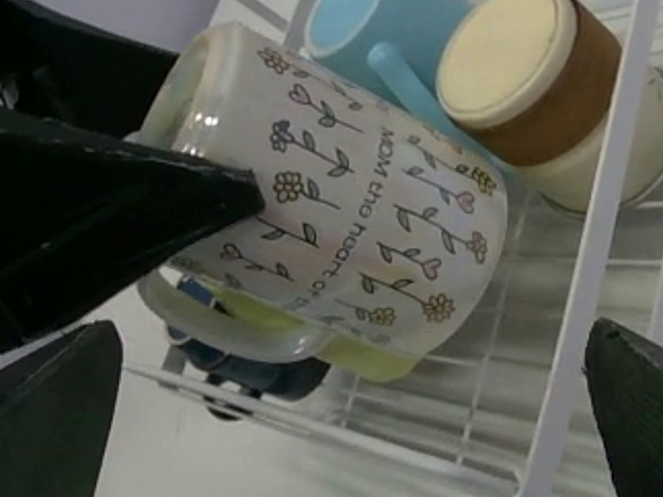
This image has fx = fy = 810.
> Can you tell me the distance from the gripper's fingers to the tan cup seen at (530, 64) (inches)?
roughly 7 inches
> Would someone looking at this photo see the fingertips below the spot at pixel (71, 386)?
no
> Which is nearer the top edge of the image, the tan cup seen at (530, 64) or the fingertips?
the tan cup seen at (530, 64)
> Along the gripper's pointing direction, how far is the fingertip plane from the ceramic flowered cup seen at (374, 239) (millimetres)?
roughly 76 millimetres
